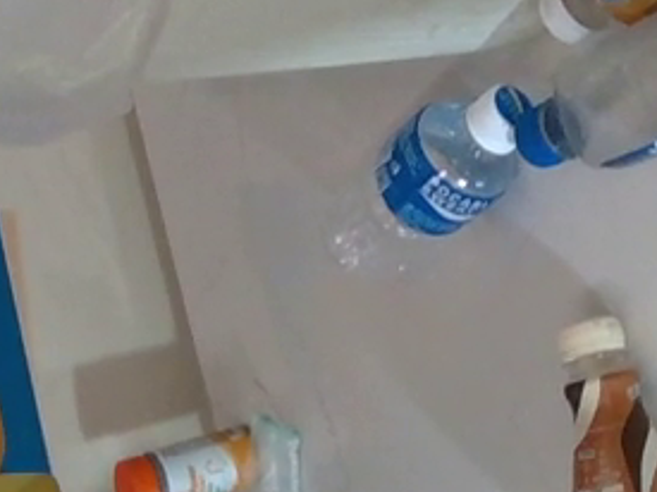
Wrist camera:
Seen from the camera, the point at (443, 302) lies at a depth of 57.8cm.
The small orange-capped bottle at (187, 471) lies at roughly 77.7cm from the camera.
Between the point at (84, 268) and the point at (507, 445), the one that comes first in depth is the point at (507, 445).
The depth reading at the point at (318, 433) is 72.9cm.
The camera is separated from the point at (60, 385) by 90.9cm.
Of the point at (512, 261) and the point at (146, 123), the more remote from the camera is the point at (146, 123).
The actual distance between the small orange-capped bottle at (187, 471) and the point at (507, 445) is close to 32.2cm.
